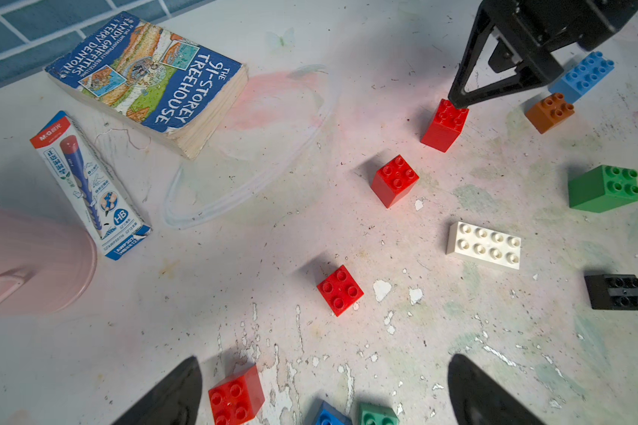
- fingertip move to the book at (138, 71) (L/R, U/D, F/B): 23 centimetres to the left, 10 centimetres up, 29 centimetres forward
